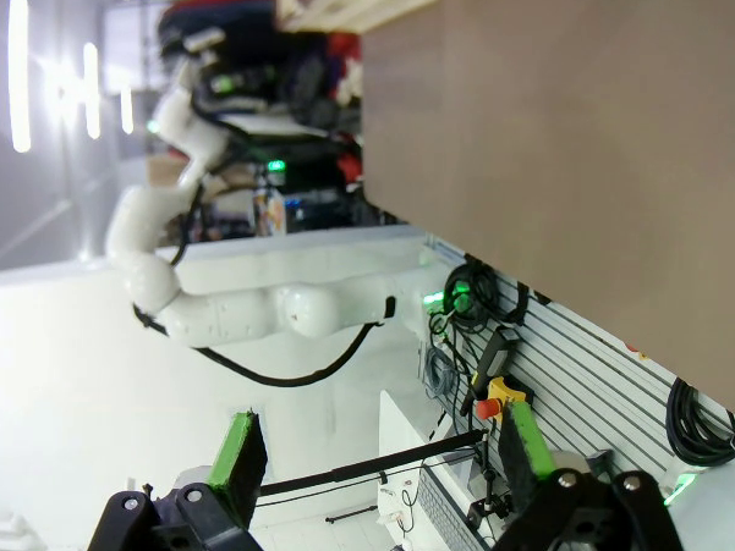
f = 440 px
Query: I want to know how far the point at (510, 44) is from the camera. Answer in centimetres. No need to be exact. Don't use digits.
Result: fifty centimetres
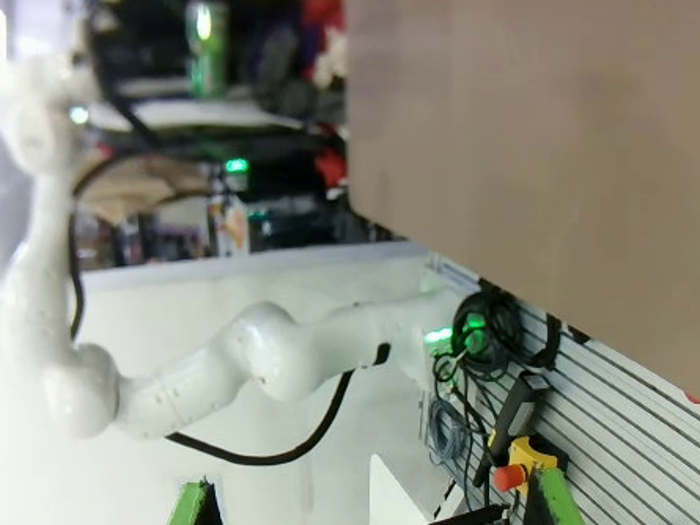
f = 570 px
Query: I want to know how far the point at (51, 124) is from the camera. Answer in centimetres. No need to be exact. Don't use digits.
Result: seventy-one centimetres
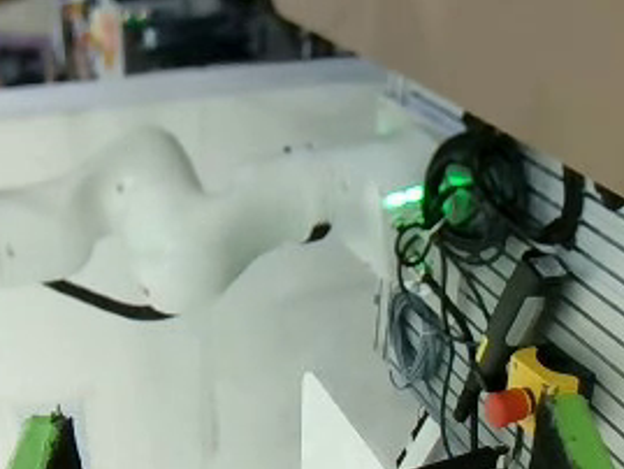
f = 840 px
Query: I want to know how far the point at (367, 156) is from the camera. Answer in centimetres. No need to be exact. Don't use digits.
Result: eighty-nine centimetres
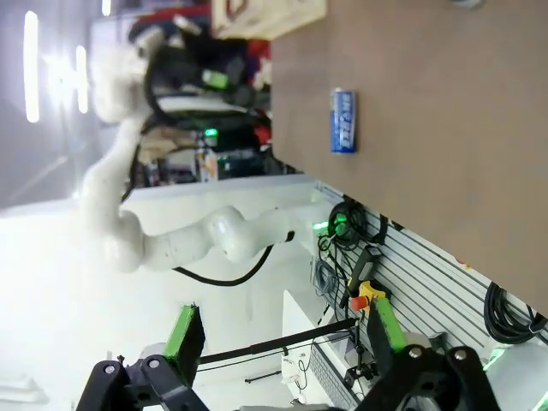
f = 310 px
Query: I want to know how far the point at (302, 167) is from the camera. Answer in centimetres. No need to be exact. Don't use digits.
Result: eighty-three centimetres
